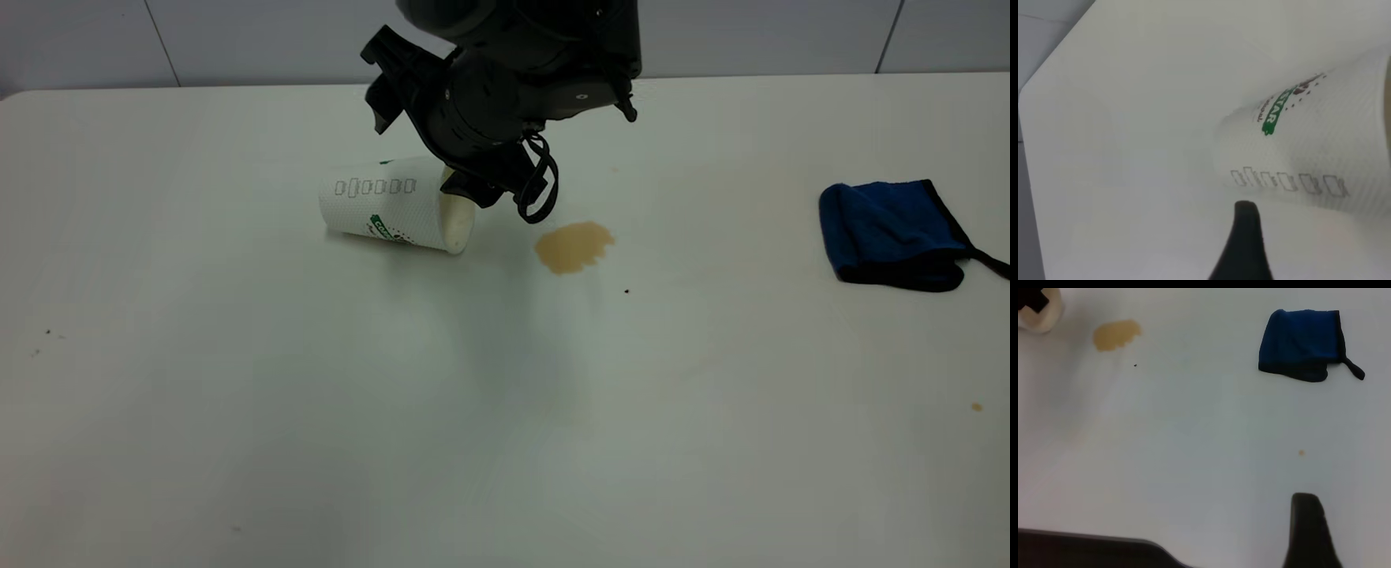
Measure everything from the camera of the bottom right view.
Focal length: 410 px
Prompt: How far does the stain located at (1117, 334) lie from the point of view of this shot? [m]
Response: 0.624 metres

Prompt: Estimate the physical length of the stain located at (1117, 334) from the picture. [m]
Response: 0.073 metres

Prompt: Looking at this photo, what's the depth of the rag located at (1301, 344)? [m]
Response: 0.598 metres

